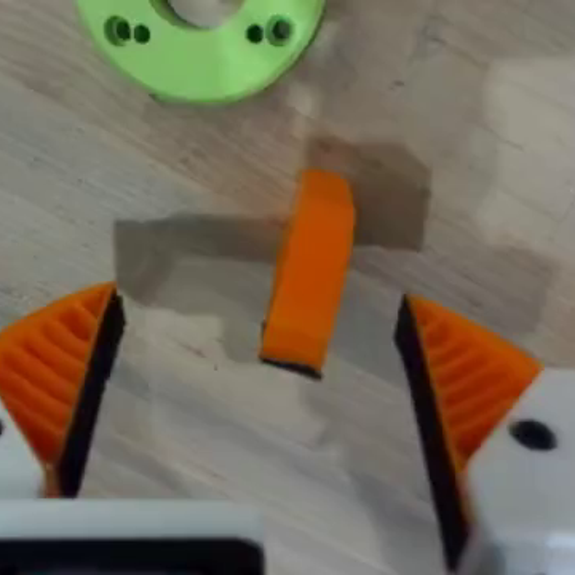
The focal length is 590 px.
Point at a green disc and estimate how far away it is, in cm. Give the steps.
Pixel: (197, 64)
Edge pixels: (104, 51), (302, 51)
Apparent span = 302 − 104 = 198 px
Real span ≈ 7.2 cm
Depth = focal length × real span ÷ apparent span = 590 × 7.2 ÷ 198 = 21.5 cm
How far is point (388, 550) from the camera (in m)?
0.311
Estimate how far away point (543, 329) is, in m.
0.256
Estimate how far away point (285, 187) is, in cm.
24.5
